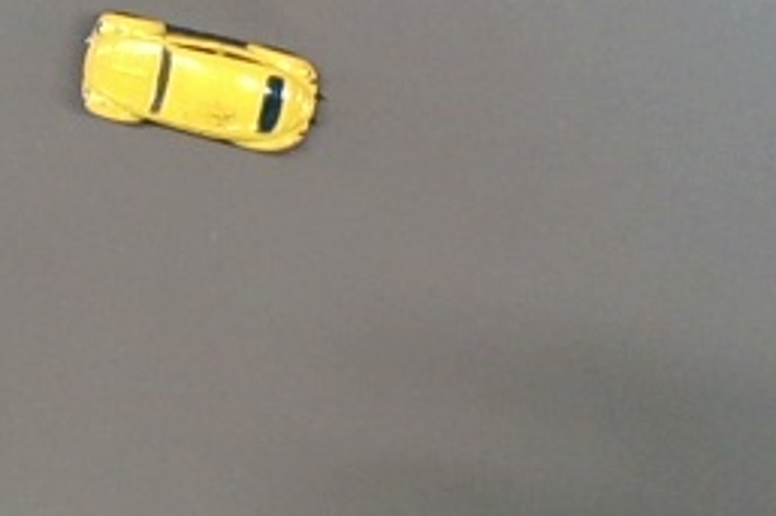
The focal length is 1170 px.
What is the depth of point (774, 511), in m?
0.576
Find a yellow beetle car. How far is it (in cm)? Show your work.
Location: (206, 86)
Opposite edges: (87, 60), (314, 108)
Span in pixels = √((314 - 87)² + (108 - 60)²) = 232 px
Real span ≈ 10.4 cm
Depth = focal length × real span / span in pixels = 1170 × 10.4 / 232 = 52.4 cm
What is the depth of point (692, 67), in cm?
53.9
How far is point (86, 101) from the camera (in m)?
0.529
